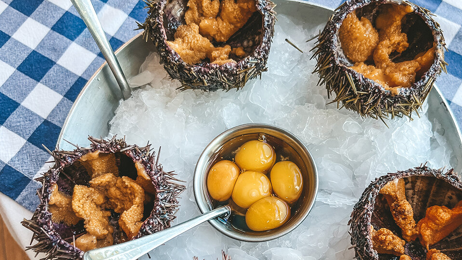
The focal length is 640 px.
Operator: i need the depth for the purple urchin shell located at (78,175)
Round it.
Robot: About 0.36m.
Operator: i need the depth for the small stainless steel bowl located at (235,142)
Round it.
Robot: About 0.40m.
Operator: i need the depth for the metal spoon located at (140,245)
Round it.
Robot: About 0.31m.
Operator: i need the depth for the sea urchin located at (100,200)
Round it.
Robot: About 0.35m.
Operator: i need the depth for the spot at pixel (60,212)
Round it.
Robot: About 0.34m.
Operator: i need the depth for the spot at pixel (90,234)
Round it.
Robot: About 0.34m.
